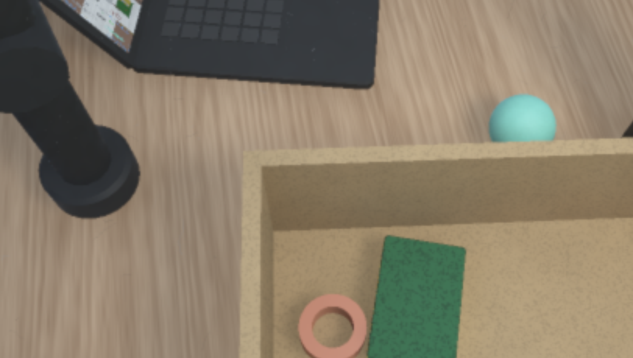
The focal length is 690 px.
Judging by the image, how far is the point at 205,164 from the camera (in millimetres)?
611

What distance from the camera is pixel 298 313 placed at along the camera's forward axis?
545 mm

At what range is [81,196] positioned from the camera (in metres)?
0.560

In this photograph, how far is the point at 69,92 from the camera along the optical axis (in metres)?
0.483

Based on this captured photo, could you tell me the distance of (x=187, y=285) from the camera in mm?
561

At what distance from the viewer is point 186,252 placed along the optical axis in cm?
57.4

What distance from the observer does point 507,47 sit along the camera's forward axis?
0.664 metres

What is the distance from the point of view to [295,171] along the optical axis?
1.584ft

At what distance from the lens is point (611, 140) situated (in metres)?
0.478
